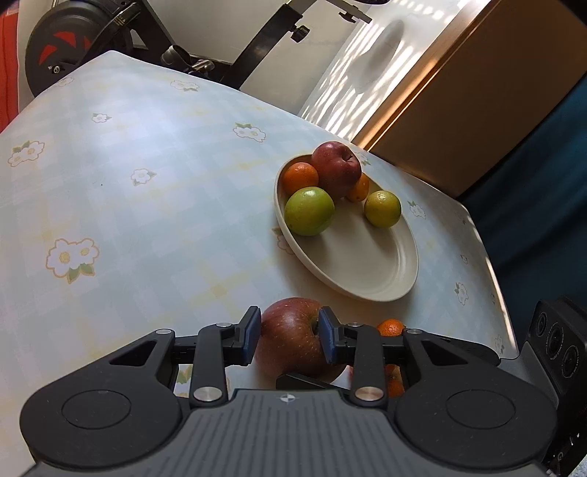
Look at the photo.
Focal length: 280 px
Is the red apple near <337, 166> down or up from the plate near <363, 260> as it appears in the image? Up
Is the green apple near <308, 212> too wide for gripper fingers that max out at 0.025 m? Answer yes or no. Yes
Which way across the photo must the green apple near <308, 212> be dragged so that it reaches the pale blue flowered cloth near <137, 174>? Answer right or left. Left
